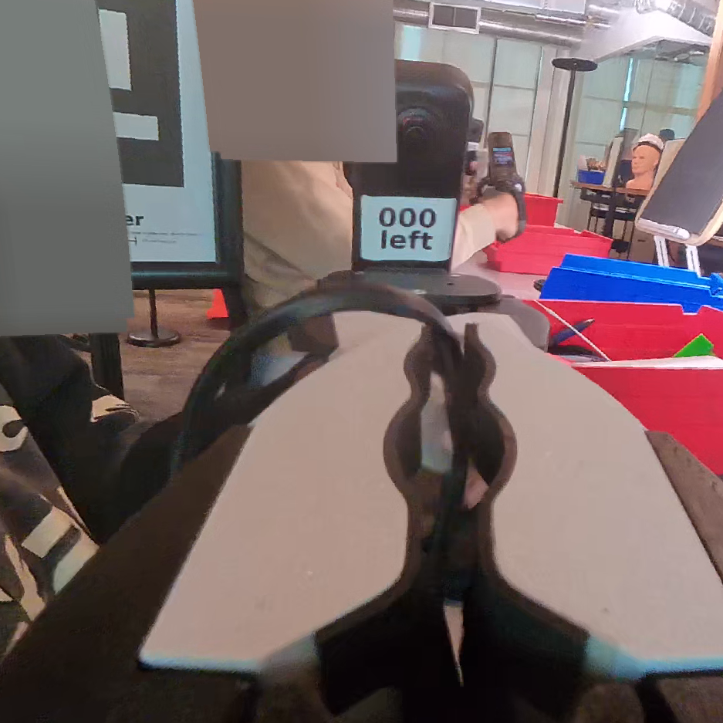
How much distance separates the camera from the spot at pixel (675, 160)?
1.323 m

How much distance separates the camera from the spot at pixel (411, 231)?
0.266 m

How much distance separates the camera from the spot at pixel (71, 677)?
0.066 m

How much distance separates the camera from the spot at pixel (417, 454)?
0.106 m

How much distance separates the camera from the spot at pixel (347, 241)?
0.940 m

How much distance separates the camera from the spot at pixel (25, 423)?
0.367 m

